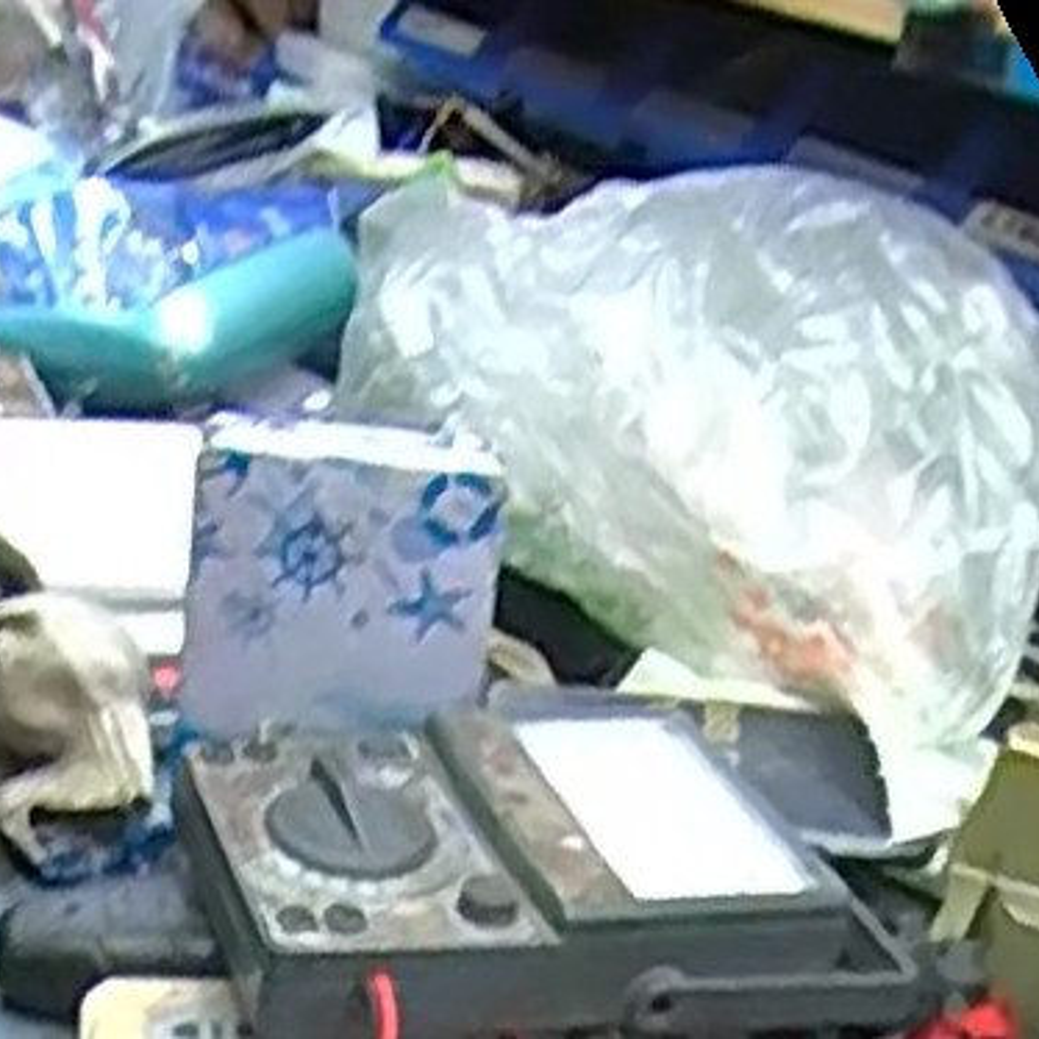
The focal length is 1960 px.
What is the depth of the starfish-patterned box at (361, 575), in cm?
62.4
